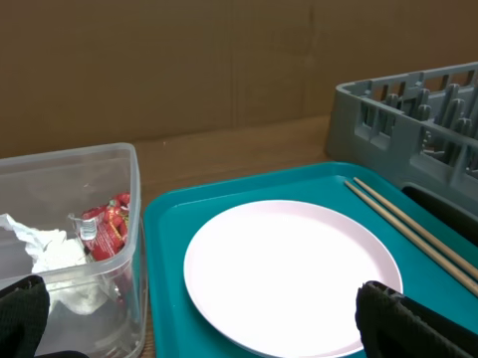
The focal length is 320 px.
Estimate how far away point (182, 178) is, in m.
0.48
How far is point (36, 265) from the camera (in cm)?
27.2
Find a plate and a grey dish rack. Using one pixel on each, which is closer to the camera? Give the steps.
Plate: pixel (284, 258), depth ≈ 31.4 cm
Grey dish rack: pixel (420, 127), depth ≈ 34.6 cm
Compare the depths: 31.4 < 34.6
Answer: plate
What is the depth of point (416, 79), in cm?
51.0
